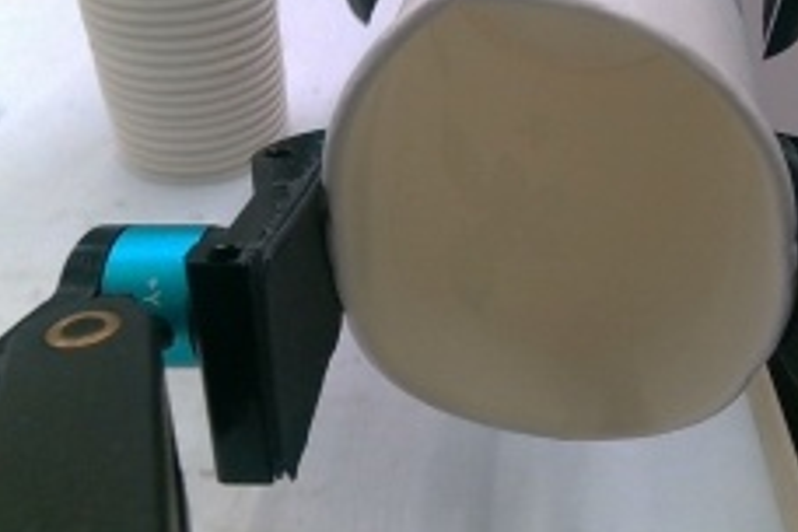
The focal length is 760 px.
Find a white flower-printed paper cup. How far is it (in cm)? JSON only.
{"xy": [561, 180], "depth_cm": 8.4}
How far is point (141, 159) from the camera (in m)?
0.302
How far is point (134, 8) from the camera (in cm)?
26.2
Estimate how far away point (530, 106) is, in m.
0.081
